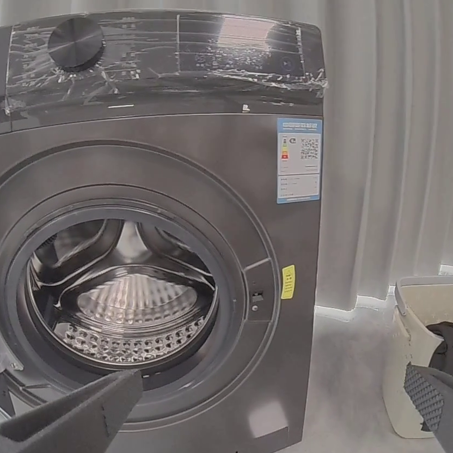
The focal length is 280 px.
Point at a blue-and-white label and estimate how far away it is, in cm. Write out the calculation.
Pixel: (298, 156)
Opposite edges: (298, 201), (300, 120)
Size in pixels = sqrt((300 - 298)^2 + (201 - 120)^2) = 81 px
Physical size ≈ 10.6 cm
Depth = focal length * physical size / size in pixels = 280 * 10.6 / 81 = 36.6 cm
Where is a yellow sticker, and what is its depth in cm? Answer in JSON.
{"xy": [291, 269], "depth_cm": 40.6}
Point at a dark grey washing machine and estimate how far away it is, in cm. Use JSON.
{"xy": [109, 182], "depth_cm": 29.2}
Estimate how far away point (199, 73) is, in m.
0.275
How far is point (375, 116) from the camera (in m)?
0.939
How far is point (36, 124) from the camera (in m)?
0.234
